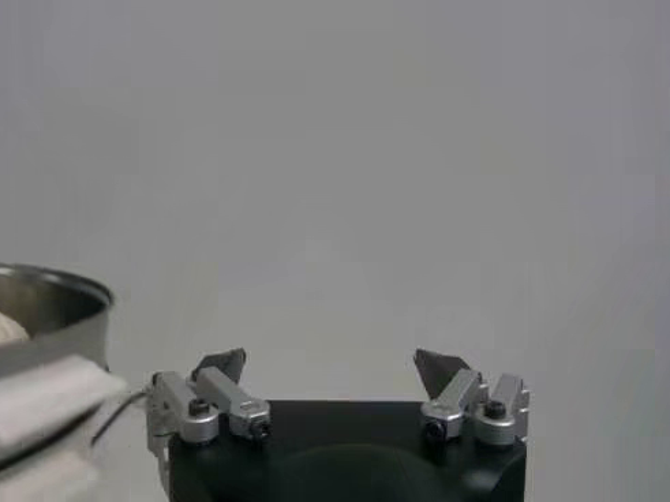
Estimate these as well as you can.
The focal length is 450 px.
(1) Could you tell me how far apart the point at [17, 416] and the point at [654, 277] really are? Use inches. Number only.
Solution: 20.1
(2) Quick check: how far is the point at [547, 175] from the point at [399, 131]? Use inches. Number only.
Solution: 6.1
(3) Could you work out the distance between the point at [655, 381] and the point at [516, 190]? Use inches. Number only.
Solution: 8.8
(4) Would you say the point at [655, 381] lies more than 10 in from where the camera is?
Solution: Yes.
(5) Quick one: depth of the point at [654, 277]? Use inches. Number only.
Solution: 17.2
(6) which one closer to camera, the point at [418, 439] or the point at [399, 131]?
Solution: point at [418, 439]
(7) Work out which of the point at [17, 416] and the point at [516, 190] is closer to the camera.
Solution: point at [17, 416]
